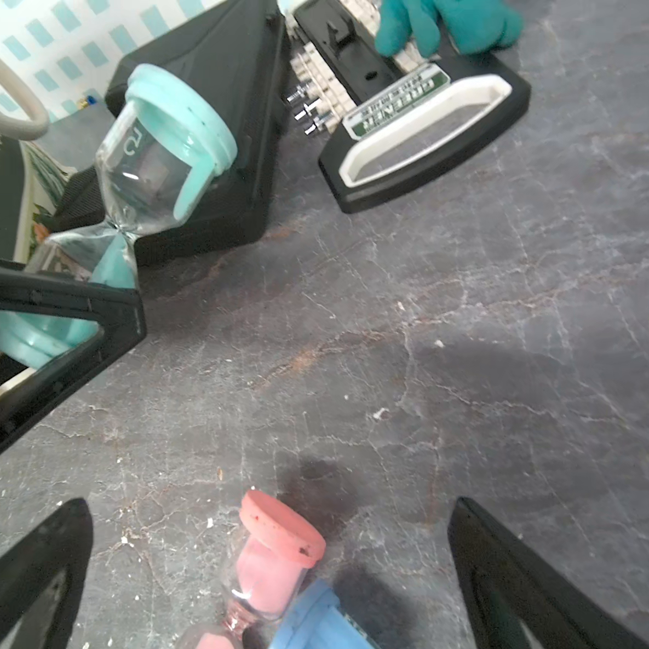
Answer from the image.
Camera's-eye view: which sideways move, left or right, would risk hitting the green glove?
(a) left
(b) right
(b) right
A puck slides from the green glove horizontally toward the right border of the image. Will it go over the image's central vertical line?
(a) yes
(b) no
(b) no
